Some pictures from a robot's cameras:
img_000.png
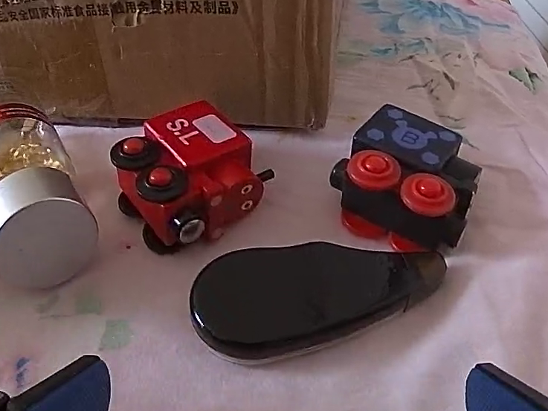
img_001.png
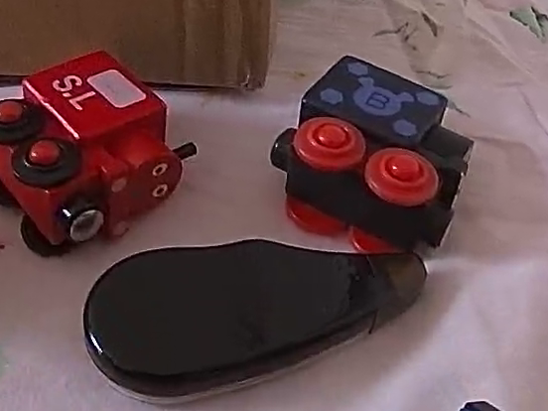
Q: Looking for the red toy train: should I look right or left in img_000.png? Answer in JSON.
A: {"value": "left"}
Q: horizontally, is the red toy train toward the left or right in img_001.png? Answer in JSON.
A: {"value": "left"}
